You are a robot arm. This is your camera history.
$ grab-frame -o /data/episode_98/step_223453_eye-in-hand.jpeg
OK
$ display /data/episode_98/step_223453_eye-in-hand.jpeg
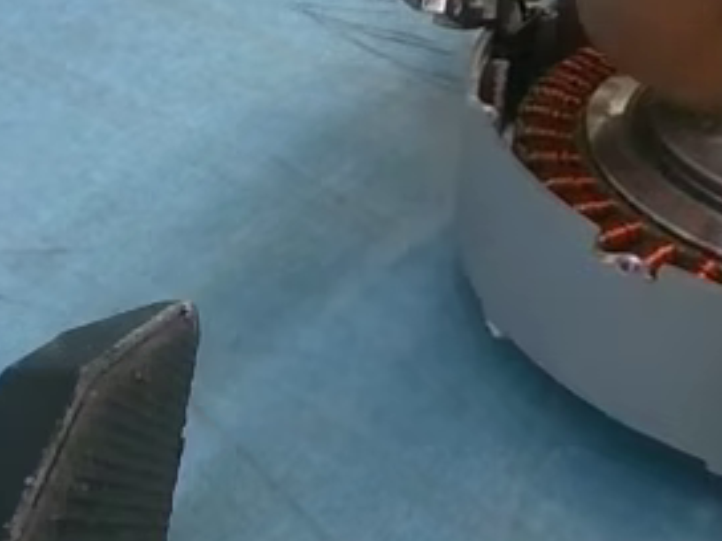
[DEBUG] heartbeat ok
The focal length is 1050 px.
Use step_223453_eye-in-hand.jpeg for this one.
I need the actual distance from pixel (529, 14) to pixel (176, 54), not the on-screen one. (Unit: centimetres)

roughly 7.6 centimetres

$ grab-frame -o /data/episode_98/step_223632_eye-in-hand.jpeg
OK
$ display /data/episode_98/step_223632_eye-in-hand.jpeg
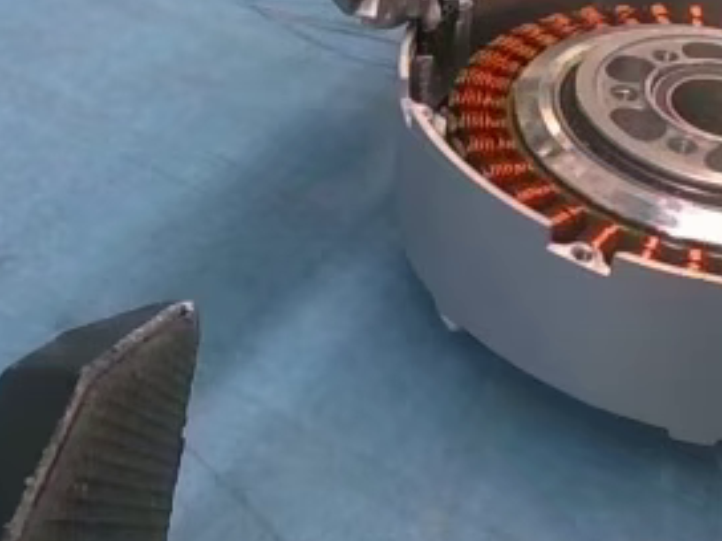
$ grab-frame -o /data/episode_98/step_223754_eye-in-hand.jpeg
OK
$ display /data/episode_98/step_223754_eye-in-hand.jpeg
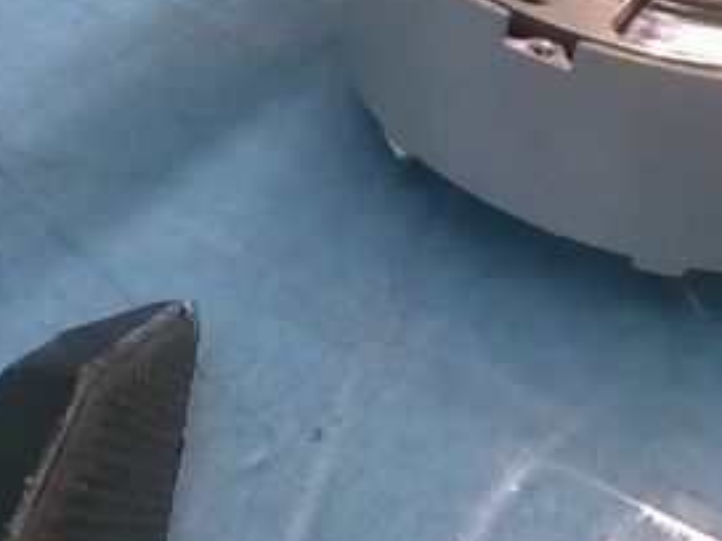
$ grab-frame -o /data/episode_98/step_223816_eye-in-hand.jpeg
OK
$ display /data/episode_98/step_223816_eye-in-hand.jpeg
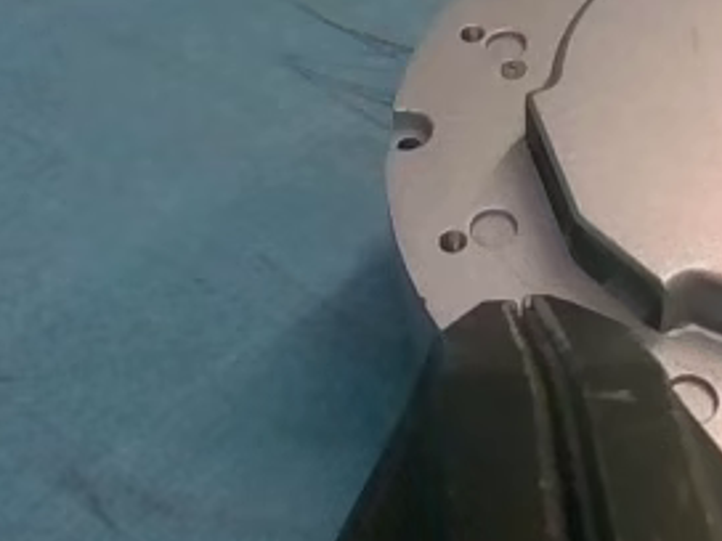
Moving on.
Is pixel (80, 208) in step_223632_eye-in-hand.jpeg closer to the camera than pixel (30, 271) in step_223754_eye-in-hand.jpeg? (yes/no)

no

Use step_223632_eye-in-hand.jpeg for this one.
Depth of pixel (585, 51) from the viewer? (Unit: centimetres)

roughly 15.9 centimetres

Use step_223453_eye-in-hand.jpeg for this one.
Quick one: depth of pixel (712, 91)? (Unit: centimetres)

roughly 12.9 centimetres

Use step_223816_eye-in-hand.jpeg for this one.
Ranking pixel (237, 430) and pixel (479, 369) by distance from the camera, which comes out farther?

pixel (237, 430)

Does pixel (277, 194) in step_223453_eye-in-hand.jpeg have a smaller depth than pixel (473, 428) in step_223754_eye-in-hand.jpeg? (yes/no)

no

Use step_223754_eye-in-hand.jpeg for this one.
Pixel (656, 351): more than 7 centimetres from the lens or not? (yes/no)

yes

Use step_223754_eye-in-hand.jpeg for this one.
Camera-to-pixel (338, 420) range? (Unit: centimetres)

roughly 10.9 centimetres

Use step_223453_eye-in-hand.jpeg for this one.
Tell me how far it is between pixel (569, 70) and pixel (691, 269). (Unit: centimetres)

roughly 4.3 centimetres

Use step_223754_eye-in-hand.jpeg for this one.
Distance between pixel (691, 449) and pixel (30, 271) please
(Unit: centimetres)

roughly 7.5 centimetres

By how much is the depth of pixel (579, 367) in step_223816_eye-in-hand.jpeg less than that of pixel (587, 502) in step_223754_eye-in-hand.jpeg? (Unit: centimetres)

2.3 centimetres

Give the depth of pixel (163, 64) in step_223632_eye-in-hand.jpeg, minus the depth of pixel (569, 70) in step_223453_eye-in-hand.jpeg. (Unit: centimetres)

4.8 centimetres

